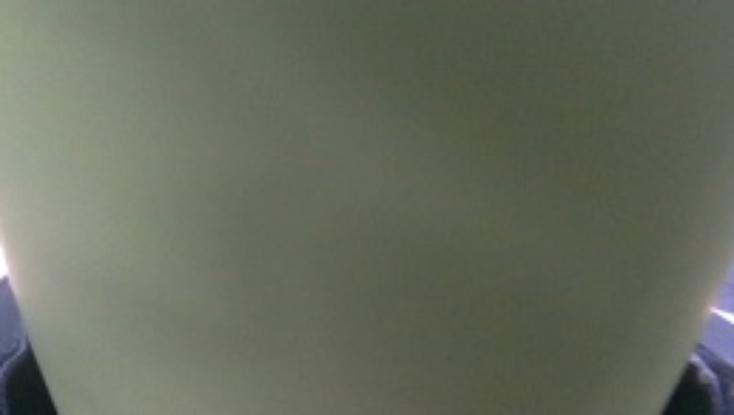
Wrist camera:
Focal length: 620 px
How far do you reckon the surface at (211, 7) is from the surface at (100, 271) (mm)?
24 millimeters
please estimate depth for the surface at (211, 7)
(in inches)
1.5 inches
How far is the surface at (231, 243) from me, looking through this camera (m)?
0.045 meters
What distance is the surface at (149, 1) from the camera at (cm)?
3.8 centimeters
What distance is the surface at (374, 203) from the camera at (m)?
0.044 meters
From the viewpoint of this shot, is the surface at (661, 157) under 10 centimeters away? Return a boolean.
True
